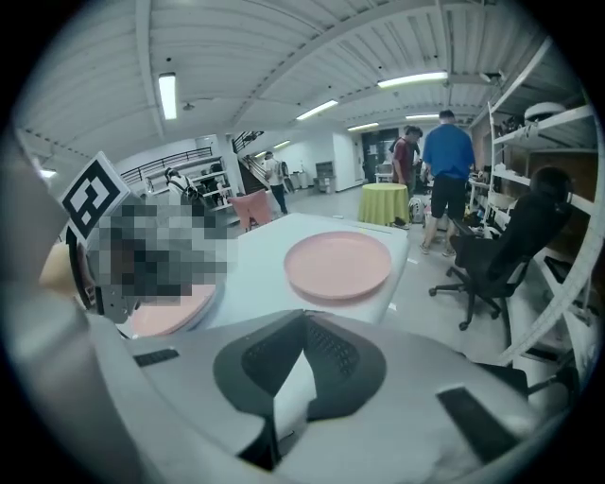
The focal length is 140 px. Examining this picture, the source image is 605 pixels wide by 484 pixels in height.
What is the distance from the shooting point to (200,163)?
2967mm

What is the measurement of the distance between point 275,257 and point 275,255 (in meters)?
0.013

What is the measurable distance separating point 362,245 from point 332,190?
5.711 metres

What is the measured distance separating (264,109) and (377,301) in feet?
14.937

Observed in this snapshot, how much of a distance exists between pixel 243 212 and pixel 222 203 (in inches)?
67.35

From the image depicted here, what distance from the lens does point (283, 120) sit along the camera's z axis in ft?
12.957

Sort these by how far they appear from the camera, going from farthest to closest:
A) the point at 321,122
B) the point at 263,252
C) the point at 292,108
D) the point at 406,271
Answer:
the point at 321,122, the point at 292,108, the point at 406,271, the point at 263,252

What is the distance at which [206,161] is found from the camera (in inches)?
118.57

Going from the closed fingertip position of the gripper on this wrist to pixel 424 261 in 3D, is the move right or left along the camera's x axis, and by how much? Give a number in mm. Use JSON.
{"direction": "right", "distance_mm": 1419}

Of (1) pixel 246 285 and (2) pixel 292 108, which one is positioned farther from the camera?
(2) pixel 292 108

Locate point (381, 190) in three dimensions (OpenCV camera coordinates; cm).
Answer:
(94.0, -57.7, 153.2)

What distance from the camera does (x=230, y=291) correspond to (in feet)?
1.026

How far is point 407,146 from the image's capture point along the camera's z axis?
1.567 metres

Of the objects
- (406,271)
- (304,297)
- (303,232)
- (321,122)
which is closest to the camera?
(304,297)

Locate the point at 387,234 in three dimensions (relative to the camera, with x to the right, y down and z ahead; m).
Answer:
(0.278, -0.012, 0.430)

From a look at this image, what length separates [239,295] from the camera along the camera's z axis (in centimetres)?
29.7

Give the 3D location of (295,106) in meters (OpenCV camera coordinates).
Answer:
(-0.206, -3.585, 3.025)

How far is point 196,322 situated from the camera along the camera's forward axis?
21.9 centimetres

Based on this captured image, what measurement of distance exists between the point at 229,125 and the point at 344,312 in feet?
16.425

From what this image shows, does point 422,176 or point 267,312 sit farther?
point 422,176

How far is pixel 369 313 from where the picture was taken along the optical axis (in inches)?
8.40

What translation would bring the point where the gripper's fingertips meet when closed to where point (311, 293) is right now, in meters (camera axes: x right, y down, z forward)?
(0.023, 0.051, 0.153)

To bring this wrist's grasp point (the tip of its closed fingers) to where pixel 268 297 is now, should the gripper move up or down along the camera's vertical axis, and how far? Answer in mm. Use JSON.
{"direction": "down", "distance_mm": 71}

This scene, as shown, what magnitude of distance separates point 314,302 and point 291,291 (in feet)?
0.191

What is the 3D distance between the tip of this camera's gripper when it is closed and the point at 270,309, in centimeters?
17.8

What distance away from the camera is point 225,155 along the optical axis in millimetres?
3330

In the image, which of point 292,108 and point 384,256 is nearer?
point 384,256
